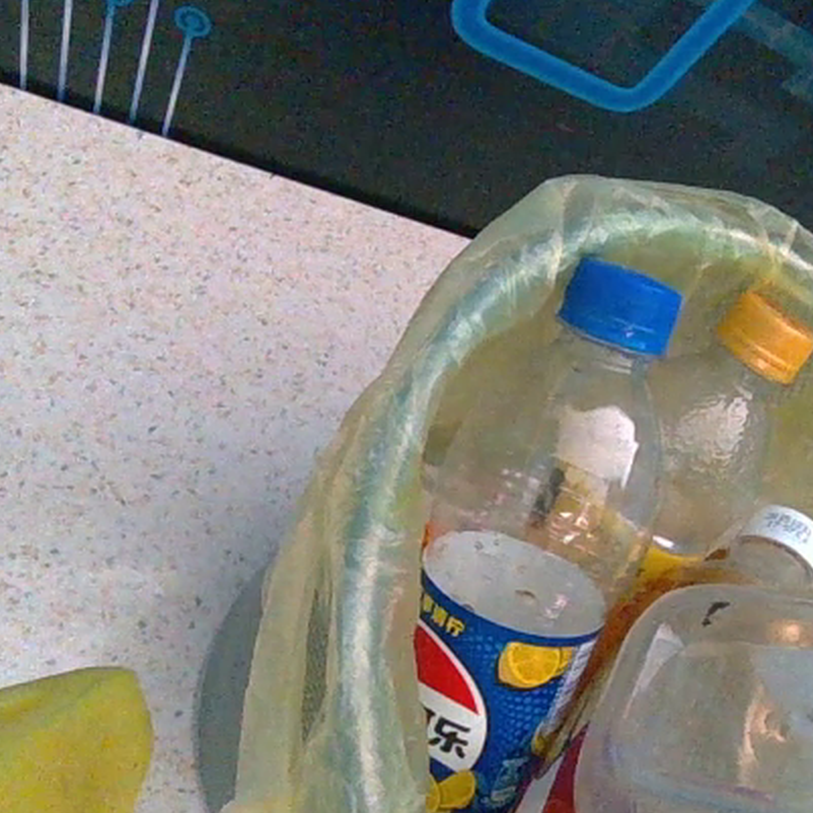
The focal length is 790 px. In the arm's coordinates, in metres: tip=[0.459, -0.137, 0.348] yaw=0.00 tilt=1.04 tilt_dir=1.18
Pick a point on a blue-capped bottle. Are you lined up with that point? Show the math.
Blue-capped bottle: at (544, 489)
Going straight down, the gripper lands at: (372, 735)
Offset right in the image ~ 0.059 m
Offset up in the image ~ 0.068 m
Image right, in the arm's axes = (cos(yaw), sin(yaw)) = (cos(0.00), sin(0.00)) = (1.000, 0.000)
Image up, in the arm's axes = (-sin(yaw), cos(yaw)) = (0.000, 1.000)
Move = offset right * image right + offset up * image up = 0.059 * (1.000, 0.000) + 0.068 * (0.000, 1.000) = (0.059, 0.068) m
Target = tip + move = (0.459, -0.137) + (0.059, 0.068) = (0.518, -0.069) m
Length of the move = sqrt(0.059**2 + 0.068**2) = 0.090 m
Lined up (within 0.02 m)? 0.090 >= 0.02, so no
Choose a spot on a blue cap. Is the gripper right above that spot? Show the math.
Blue cap: at (619, 307)
Going straight down, the gripper lands at: (372, 735)
Offset right in the image ~ 0.057 m
Offset up in the image ~ 0.105 m
Image right, in the arm's axes = (cos(yaw), sin(yaw)) = (cos(0.00), sin(0.00)) = (1.000, 0.000)
Image up, in the arm's axes = (-sin(yaw), cos(yaw)) = (0.000, 1.000)
Move = offset right * image right + offset up * image up = 0.057 * (1.000, 0.000) + 0.105 * (0.000, 1.000) = (0.057, 0.105) m
Target = tip + move = (0.459, -0.137) + (0.057, 0.105) = (0.516, -0.032) m
Length of the move = sqrt(0.057**2 + 0.105**2) = 0.119 m
Lined up (within 0.02 m)? 0.119 >= 0.02, so no
